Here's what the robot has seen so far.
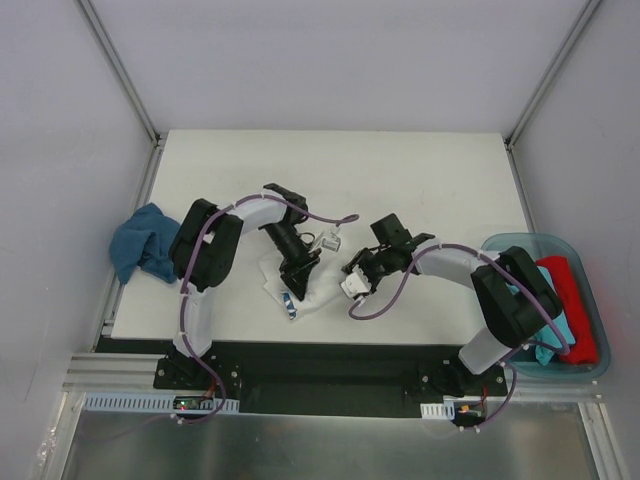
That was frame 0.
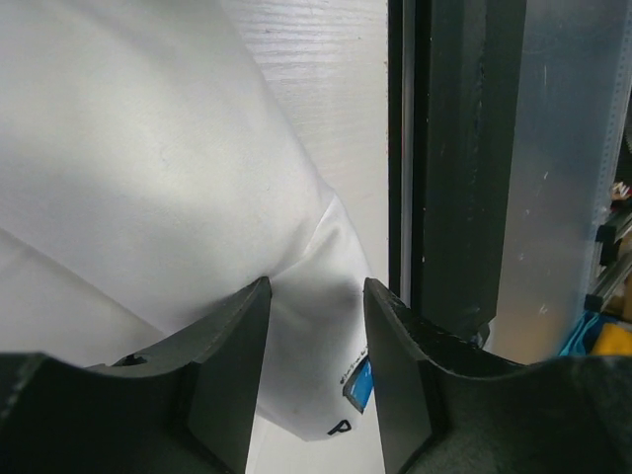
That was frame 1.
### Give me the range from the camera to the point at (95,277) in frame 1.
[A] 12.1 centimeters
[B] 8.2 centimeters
A

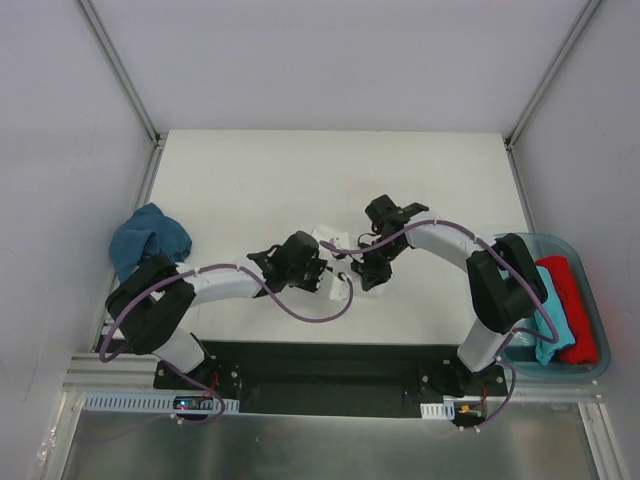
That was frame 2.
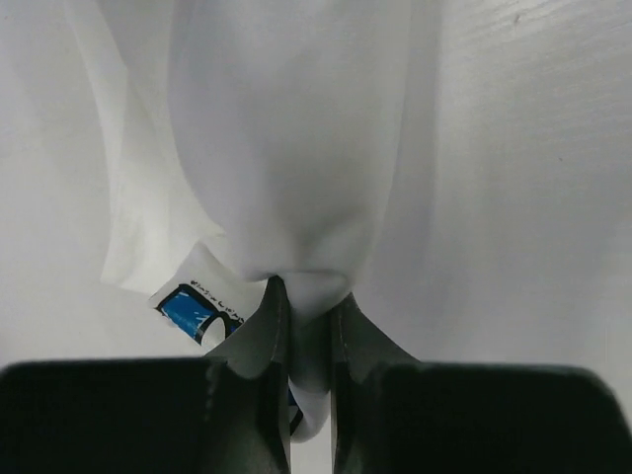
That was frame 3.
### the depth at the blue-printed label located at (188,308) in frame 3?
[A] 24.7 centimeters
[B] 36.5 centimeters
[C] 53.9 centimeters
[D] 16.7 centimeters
D

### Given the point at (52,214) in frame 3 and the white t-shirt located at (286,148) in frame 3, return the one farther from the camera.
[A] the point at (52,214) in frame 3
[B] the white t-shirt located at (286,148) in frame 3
A

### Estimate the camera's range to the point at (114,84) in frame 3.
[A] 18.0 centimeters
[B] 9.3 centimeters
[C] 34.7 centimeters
A

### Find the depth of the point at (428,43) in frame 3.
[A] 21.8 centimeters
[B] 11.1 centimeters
B

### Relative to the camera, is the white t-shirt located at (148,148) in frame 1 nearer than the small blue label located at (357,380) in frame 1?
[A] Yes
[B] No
A

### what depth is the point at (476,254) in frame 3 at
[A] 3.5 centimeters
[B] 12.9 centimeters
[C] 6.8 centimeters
B

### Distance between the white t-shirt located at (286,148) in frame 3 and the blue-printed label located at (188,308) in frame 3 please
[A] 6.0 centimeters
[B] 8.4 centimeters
B

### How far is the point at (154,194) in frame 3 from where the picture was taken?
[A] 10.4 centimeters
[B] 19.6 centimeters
B

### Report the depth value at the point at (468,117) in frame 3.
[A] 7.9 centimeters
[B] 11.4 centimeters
B

